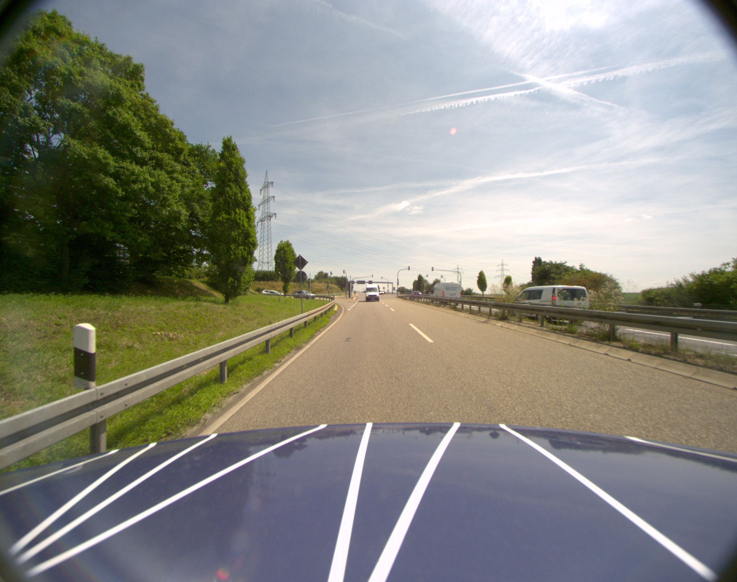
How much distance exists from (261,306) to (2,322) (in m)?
13.4

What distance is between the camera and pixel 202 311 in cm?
1198

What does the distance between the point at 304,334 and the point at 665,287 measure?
48063 millimetres

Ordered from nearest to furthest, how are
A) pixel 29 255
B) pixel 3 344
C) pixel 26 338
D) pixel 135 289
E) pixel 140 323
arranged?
pixel 3 344 → pixel 26 338 → pixel 140 323 → pixel 29 255 → pixel 135 289

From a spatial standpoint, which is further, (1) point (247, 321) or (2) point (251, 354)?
(1) point (247, 321)

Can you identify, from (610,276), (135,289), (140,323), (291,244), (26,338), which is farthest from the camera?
(291,244)

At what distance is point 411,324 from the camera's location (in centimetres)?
1199

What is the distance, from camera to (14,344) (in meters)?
5.34

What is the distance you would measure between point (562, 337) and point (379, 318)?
29.8 ft

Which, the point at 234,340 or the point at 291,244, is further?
the point at 291,244

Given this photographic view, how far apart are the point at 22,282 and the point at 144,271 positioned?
7.53 m

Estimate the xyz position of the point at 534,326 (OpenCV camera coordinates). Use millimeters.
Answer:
(6468, 1288, 10141)

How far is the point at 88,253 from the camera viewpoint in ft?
46.8

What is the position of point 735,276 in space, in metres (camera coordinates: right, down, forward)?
(34.25, -1.65, 24.23)

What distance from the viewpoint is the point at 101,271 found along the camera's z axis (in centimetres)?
1420

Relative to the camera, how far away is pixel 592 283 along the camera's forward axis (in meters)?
23.7

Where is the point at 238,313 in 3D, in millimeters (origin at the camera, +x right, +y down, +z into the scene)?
(-7059, 1065, 13936)

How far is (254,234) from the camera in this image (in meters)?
15.8

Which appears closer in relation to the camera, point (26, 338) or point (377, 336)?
point (26, 338)

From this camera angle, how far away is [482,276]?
52890mm

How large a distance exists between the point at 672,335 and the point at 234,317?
14934 mm

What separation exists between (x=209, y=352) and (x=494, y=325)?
1048cm

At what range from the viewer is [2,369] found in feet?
15.3
